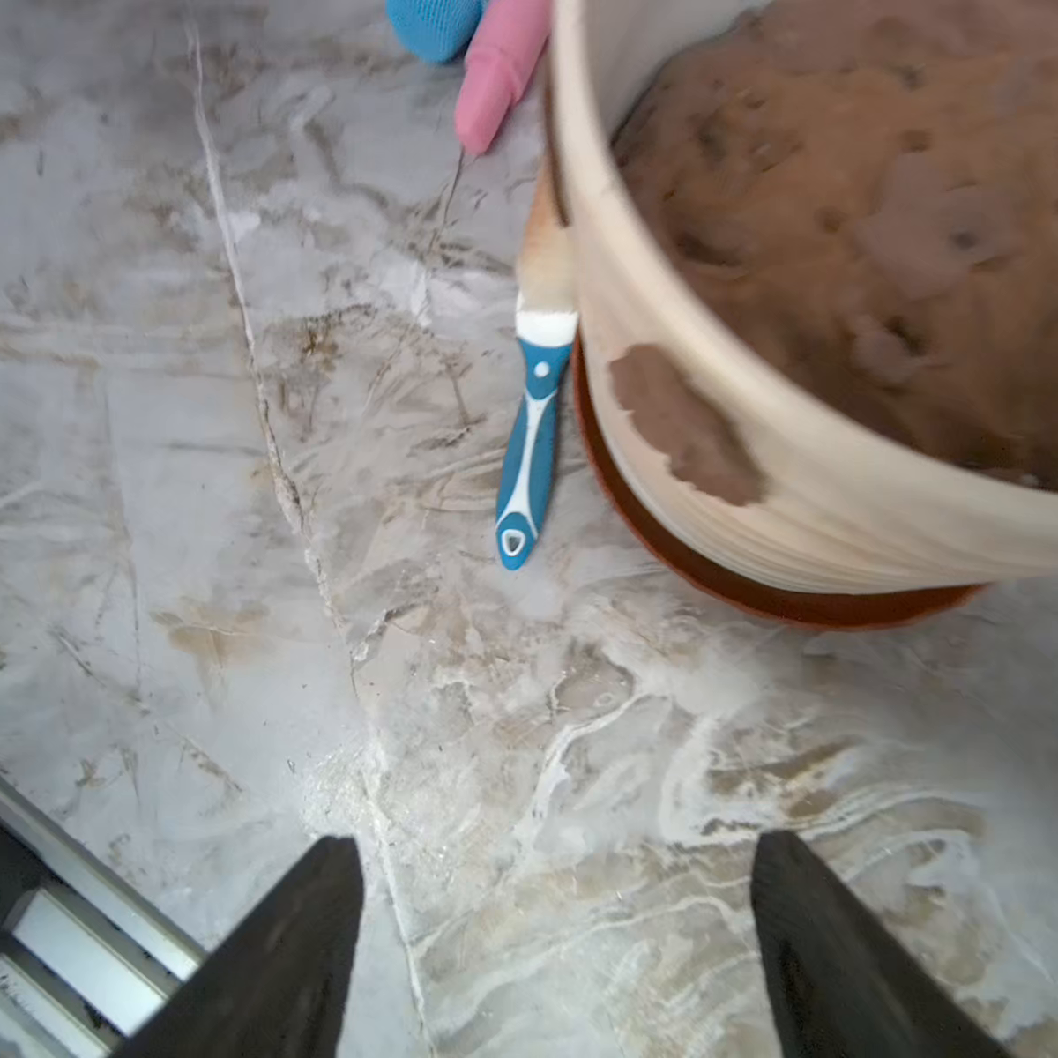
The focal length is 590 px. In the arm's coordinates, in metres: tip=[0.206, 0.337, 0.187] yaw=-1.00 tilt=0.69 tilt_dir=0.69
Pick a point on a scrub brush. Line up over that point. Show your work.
Scrub brush: pixel (532, 440)
Where the gripper would land: (603, 737)
Offset right in the picture ≈ -0.031 m
Offset up in the picture ≈ 0.124 m
Picture right, in the arm's axes = (cos(yaw), sin(yaw)) = (cos(-1.00), sin(-1.00)) = (0.540, -0.841)
Picture up, in the arm's axes = (-sin(yaw), cos(yaw)) = (0.841, 0.540)
Move = offset right × picture right + offset up × picture up = -0.031 × (0.540, -0.841) + 0.124 × (0.841, 0.540) = (0.088, 0.093) m
Goal = tip + move = (0.206, 0.337) + (0.088, 0.093) = (0.294, 0.430) m
Length of the move = √(0.088² + 0.093²) = 0.128 m
Lined up before moving (within 0.02 m)? 0.128 ≥ 0.02, so no
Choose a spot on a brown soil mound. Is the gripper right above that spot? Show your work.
Brown soil mound: pixel (916, 228)
Where the gripper would land: (603, 737)
Offset right in the picture ≈ 0.095 m
Offset up in the picture ≈ 0.143 m
Picture right, in the arm's axes = (cos(yaw), sin(yaw)) = (cos(-1.00), sin(-1.00)) = (0.540, -0.841)
Picture up, in the arm's axes = (-sin(yaw), cos(yaw)) = (0.841, 0.540)
Move = offset right × picture right + offset up × picture up = 0.095 × (0.540, -0.841) + 0.143 × (0.841, 0.540) = (0.172, -0.003) m
Goal = tip + move = (0.206, 0.337) + (0.172, -0.003) = (0.378, 0.334) m
Length of the move = √(0.172² + (-0.003)²) = 0.172 m
Lined up (within 0.02 m)? 0.172 ≥ 0.02, so no
